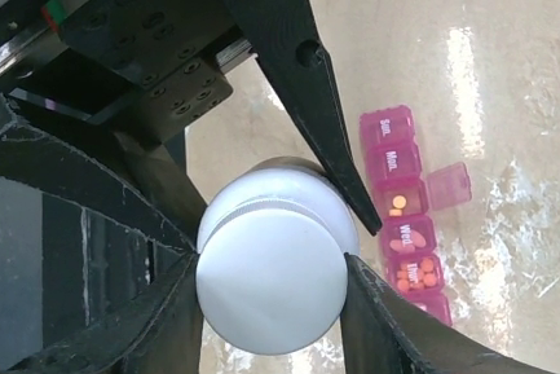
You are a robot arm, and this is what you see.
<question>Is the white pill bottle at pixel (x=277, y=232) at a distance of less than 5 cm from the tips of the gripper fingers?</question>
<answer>yep</answer>
